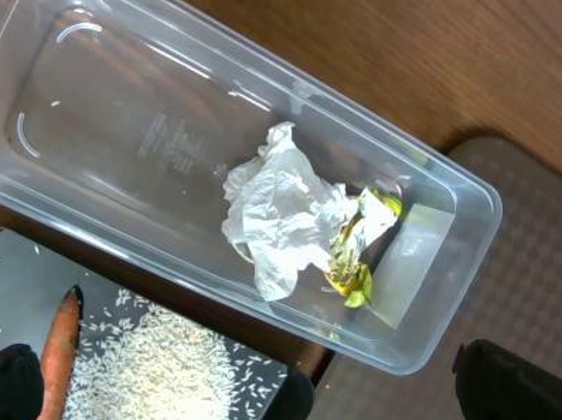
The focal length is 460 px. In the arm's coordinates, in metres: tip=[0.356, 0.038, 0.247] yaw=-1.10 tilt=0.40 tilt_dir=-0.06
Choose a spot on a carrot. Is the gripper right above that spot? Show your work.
Carrot: at (58, 357)
Where the gripper would land: (171, 211)
Error right in the picture ≈ -0.081 m
Error up in the picture ≈ -0.101 m
Picture right, in the arm's axes = (cos(yaw), sin(yaw)) = (cos(-1.10), sin(-1.10)) = (0.454, -0.891)
Picture up, in the arm's axes = (-sin(yaw), cos(yaw)) = (0.891, 0.454)
Move = error right · picture right + error up · picture up = -0.081 · (0.454, -0.891) + (-0.101) · (0.891, 0.454) = (-0.127, 0.026) m
Target = tip + move = (0.356, 0.038) + (-0.127, 0.026) = (0.229, 0.064) m
Distance to move = √((-0.127)² + 0.026²) = 0.130 m
Lined up (within 0.02 m)? 0.130 ≥ 0.02, so no
